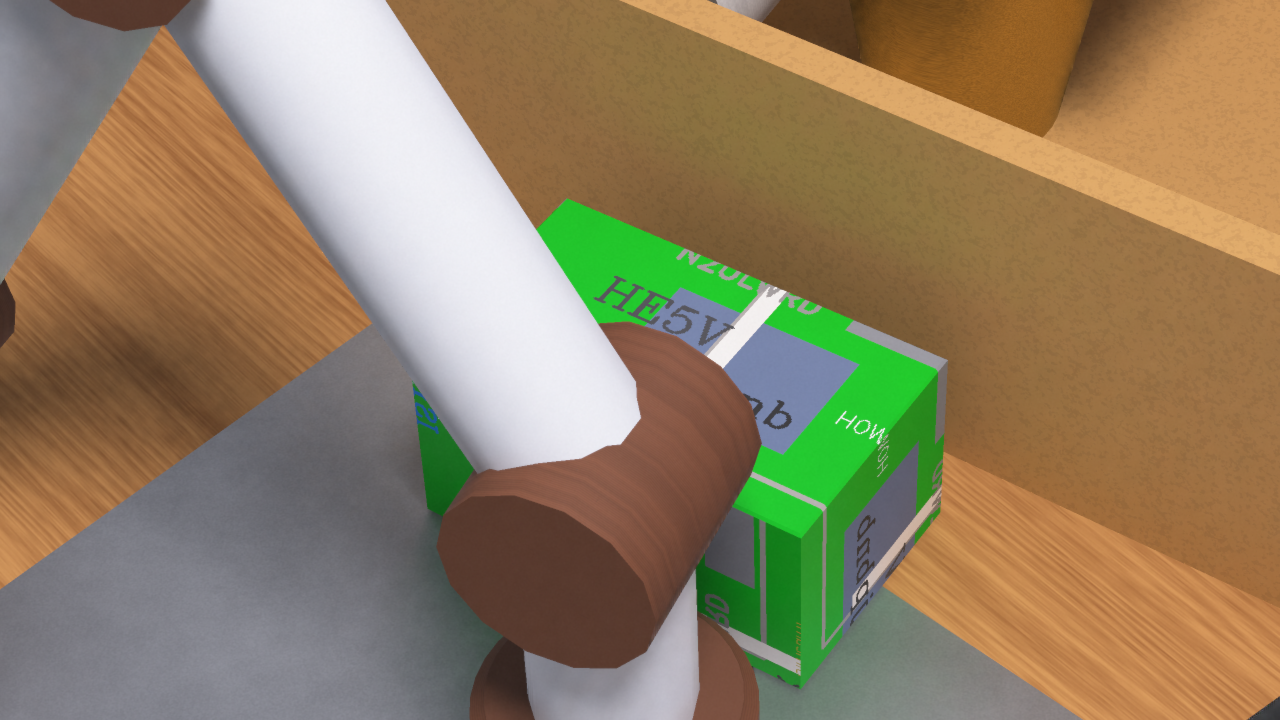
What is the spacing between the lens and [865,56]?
100.5 cm

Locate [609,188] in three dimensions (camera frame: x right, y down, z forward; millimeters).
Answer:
(-9, -51, 946)

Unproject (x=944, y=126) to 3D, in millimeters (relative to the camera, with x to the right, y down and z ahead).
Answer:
(81, -62, 848)

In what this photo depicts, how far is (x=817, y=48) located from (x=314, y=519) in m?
0.199

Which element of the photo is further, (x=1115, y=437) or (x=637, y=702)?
(x=1115, y=437)

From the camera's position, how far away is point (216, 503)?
0.924 meters

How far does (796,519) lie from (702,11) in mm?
153

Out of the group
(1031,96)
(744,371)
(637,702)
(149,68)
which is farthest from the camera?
(149,68)

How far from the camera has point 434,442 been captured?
894 mm

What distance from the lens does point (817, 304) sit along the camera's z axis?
0.922m

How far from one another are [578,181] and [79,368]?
0.162m

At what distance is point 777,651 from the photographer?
861mm

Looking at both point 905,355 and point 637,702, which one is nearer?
point 637,702

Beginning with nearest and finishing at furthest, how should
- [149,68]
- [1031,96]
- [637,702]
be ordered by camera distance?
[637,702] < [1031,96] < [149,68]

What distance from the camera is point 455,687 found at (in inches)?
34.33

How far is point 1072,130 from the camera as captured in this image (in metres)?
1.022

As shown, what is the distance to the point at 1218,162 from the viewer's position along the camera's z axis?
1.009 m

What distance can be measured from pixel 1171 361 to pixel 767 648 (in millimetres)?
133

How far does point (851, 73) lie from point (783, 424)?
0.322ft

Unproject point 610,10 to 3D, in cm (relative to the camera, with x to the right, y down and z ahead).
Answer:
(-0.8, -9.8, 89.6)

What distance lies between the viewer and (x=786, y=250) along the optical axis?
91.5 centimetres

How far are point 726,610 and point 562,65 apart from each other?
17.1 centimetres
